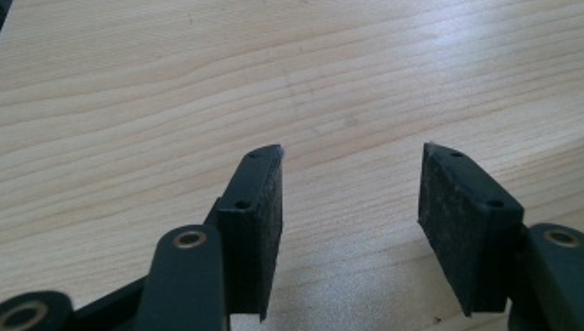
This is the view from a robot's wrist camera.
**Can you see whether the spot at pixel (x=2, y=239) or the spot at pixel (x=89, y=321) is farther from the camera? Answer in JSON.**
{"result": "spot at pixel (x=2, y=239)"}

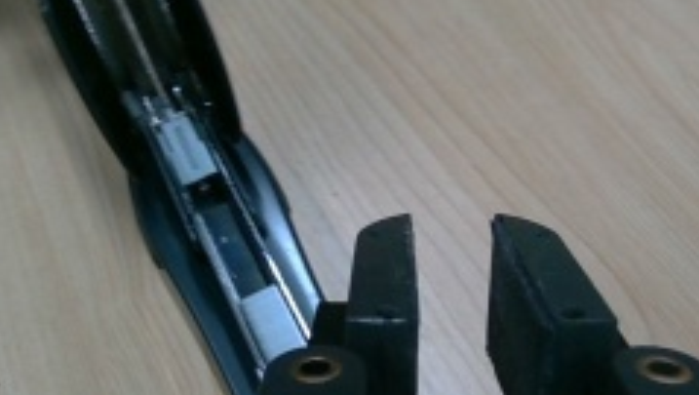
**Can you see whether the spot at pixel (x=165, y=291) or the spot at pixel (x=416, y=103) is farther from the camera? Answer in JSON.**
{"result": "spot at pixel (x=416, y=103)"}

